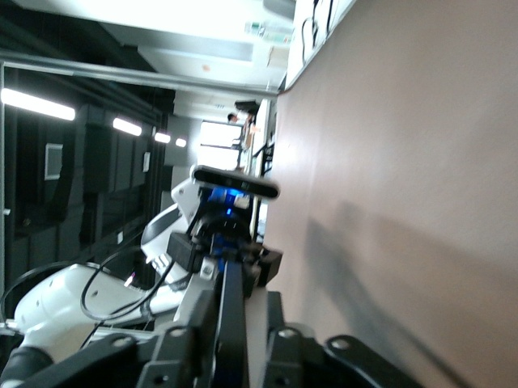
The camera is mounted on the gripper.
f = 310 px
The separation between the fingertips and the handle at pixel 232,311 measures 0.023 m.
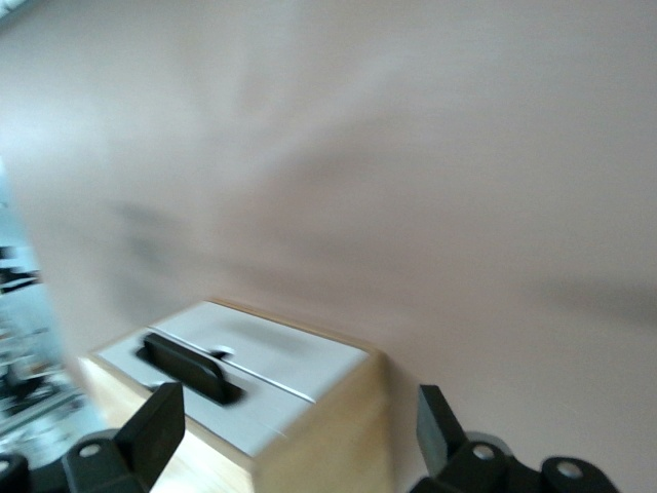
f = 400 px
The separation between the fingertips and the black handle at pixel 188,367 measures 0.305 m.
